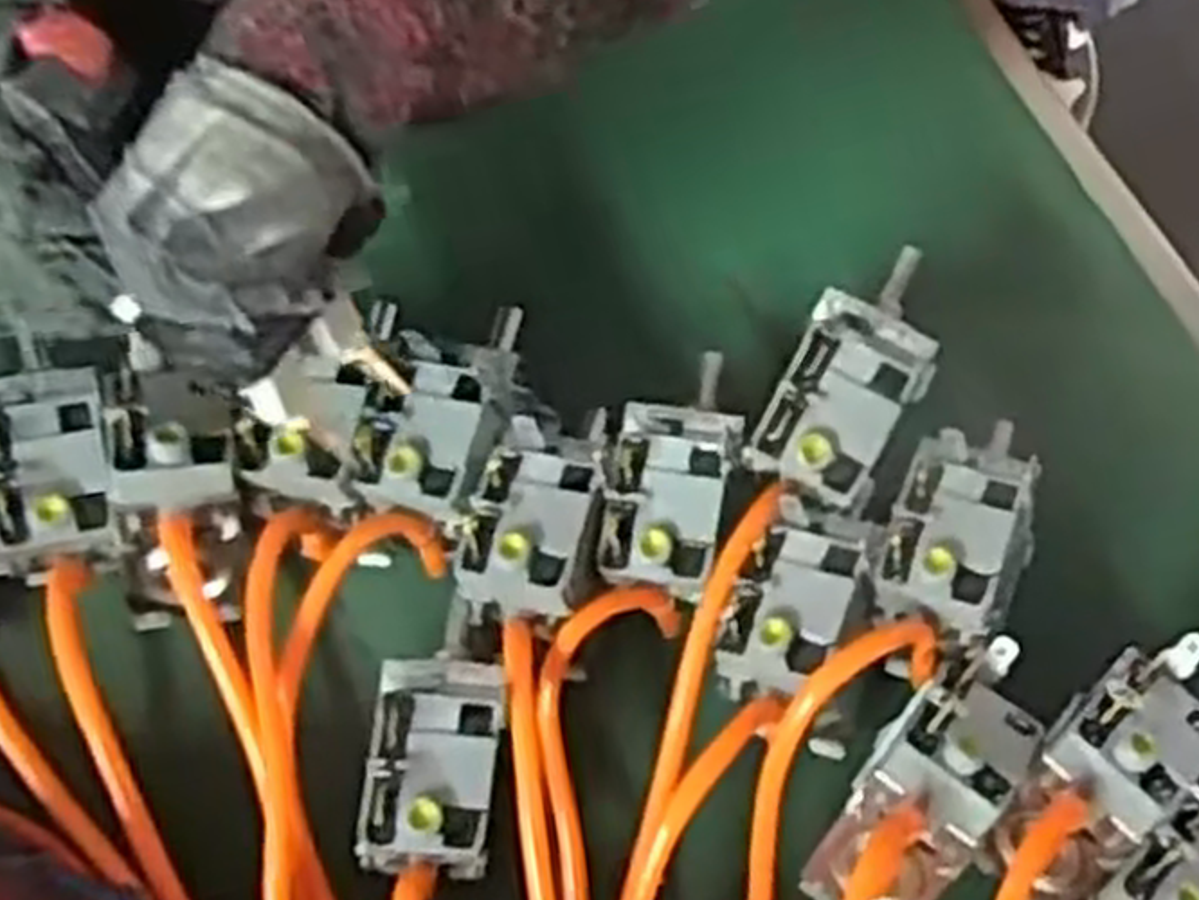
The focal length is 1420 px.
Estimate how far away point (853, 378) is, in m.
0.274
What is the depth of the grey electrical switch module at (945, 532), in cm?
27.8
